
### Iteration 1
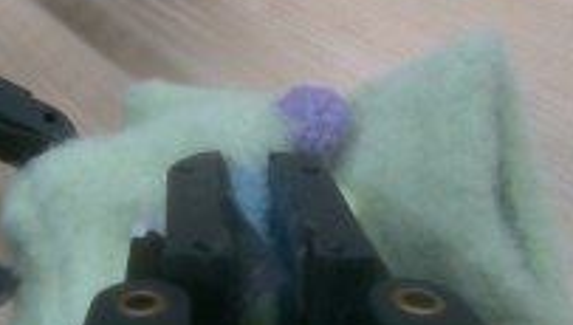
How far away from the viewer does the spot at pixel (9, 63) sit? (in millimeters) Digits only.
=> 226

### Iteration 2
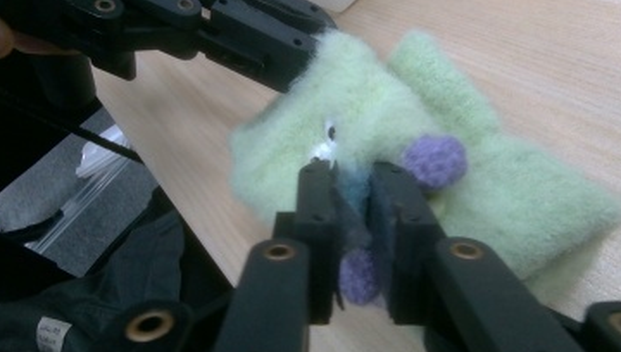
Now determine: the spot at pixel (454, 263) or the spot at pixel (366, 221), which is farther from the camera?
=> spot at pixel (366, 221)
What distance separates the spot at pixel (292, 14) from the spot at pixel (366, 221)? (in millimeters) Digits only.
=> 86
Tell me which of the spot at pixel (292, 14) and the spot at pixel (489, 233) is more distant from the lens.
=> spot at pixel (292, 14)
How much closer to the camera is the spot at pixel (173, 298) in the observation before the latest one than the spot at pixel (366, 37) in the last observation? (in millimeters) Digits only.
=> 128

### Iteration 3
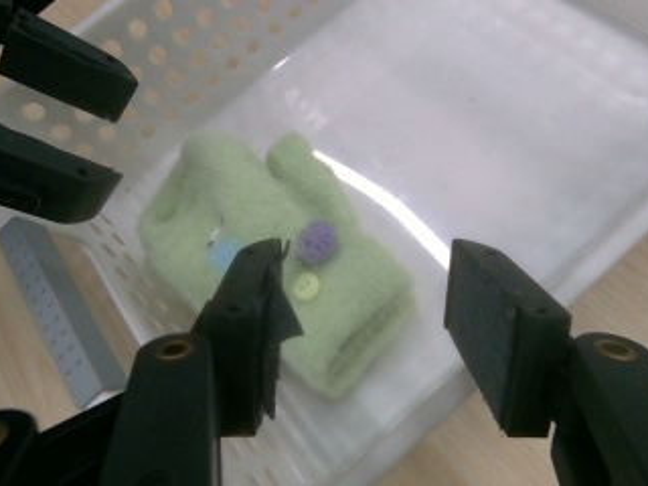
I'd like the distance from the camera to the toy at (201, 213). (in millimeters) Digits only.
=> 176
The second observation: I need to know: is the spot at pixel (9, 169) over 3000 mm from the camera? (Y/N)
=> N
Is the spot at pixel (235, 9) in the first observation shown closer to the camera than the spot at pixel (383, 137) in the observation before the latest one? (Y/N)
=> N
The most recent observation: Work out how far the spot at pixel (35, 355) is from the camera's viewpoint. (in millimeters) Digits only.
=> 235
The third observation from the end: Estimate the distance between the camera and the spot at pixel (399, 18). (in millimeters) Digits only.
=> 194
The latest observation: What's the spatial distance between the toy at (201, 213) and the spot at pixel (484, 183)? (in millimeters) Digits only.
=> 129
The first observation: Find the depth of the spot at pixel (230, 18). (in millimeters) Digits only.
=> 211
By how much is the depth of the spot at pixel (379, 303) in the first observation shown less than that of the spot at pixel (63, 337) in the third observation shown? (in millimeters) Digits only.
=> 68
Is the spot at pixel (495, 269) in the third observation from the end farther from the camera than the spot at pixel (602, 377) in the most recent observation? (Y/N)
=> Y
